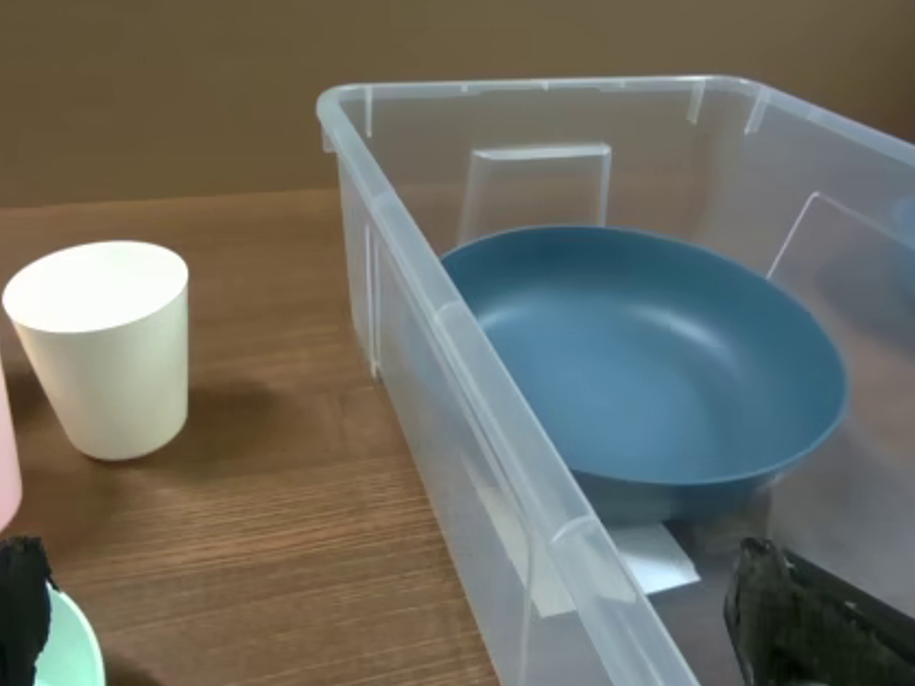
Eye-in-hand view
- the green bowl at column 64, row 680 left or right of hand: left
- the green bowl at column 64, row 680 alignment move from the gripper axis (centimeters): left by 10.4, down by 13.0
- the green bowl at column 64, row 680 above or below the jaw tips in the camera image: below
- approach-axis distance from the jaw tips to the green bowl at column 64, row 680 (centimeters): 8.1
